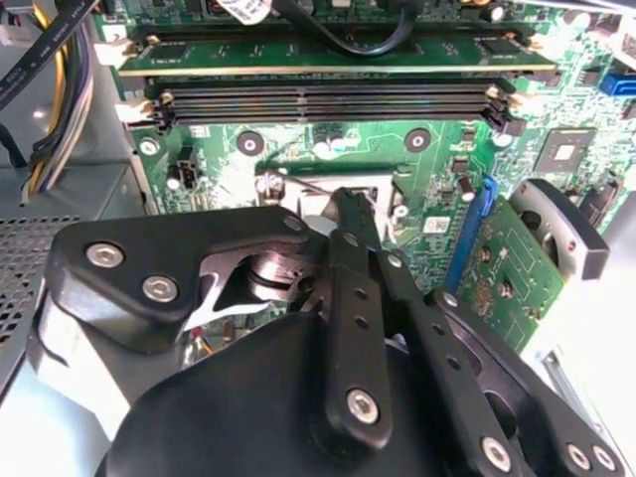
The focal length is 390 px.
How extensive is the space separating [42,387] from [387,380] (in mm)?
111

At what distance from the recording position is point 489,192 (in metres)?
0.187

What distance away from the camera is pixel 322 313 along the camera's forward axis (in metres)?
0.092

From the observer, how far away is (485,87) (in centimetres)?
16.0

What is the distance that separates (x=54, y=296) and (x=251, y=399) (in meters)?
0.041

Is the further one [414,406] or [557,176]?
[557,176]

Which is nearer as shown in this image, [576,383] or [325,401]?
[325,401]

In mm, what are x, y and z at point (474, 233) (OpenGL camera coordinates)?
(84, 2, -209)

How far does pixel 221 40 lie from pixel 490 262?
15.7cm

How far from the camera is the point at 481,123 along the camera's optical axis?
0.586 ft

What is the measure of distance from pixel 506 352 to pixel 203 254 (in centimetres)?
8.1

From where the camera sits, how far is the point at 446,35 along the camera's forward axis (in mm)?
143

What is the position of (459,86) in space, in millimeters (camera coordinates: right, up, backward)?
(58, 61, -160)

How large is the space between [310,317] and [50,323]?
0.169ft

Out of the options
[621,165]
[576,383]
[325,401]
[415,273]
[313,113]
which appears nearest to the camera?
[325,401]

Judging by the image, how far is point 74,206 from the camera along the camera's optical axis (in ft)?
0.542

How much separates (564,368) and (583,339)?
0.029 metres

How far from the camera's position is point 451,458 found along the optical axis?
0.215 feet

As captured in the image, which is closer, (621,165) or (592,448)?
(592,448)

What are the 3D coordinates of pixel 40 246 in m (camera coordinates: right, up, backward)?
(-0.105, -0.004, -0.147)

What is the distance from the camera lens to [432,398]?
0.250ft

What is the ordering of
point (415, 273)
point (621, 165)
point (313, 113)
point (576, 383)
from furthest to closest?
point (576, 383) → point (415, 273) → point (621, 165) → point (313, 113)

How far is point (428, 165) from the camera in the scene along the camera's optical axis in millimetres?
192
